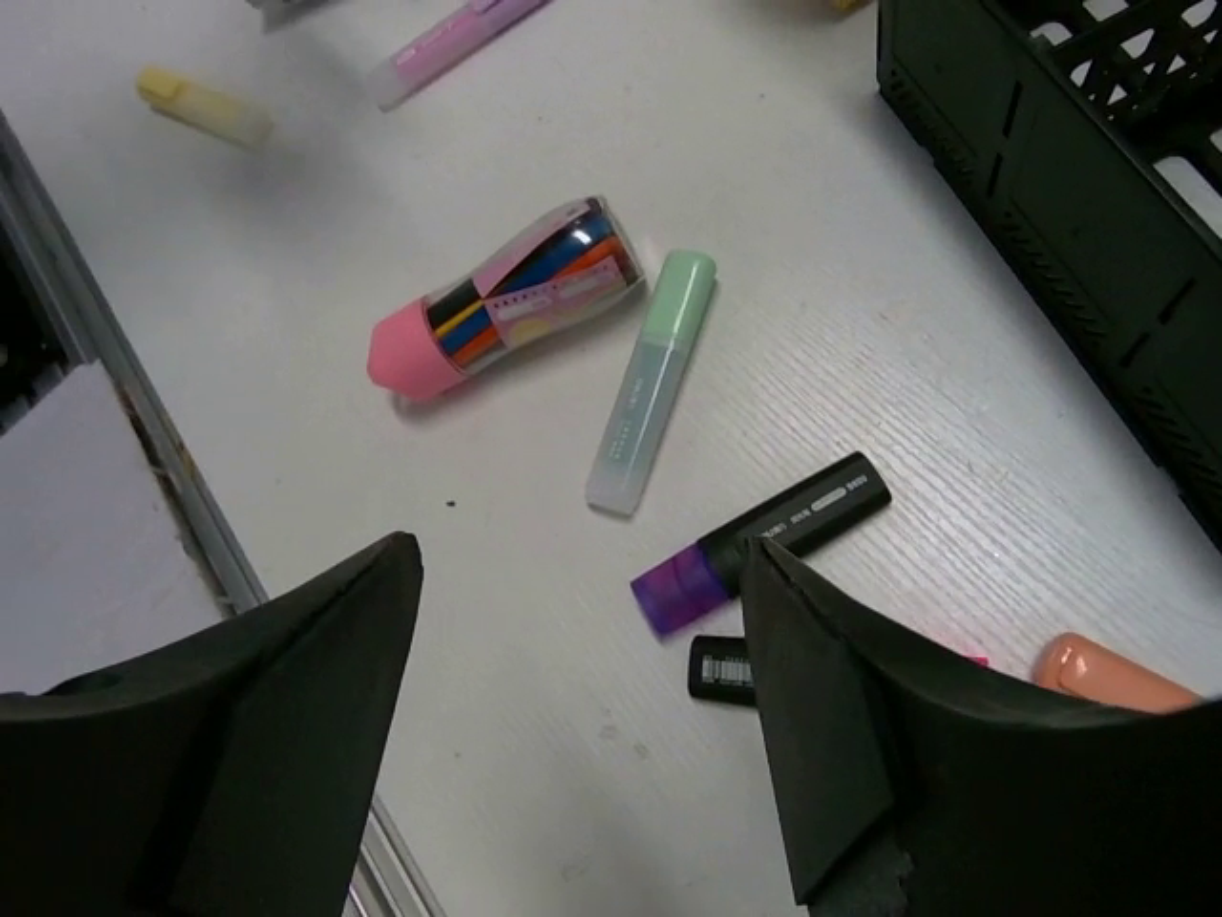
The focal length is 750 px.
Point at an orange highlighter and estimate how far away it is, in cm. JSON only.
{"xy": [1075, 667], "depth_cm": 24.4}
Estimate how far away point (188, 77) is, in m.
0.496
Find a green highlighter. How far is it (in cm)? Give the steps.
Position in the image: (690, 272)
Edge pixels: (607, 510), (697, 252)
Size in the image = √((697 − 607)² + (510 − 252)²) = 273 px
True size ≈ 11.8 cm
Depth = focal length × true size ÷ size in the image = 750 × 11.8 ÷ 273 = 32.4 cm
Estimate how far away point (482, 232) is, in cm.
38.5
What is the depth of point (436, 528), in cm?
34.9
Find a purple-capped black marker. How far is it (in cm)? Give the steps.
Position in the image: (821, 507)
Edge pixels: (643, 612), (877, 472)
Size in the image = √((877 − 643)² + (612 − 472)²) = 273 px
True size ≈ 10.5 cm
Depth = focal length × true size ÷ size in the image = 750 × 10.5 ÷ 273 = 28.8 cm
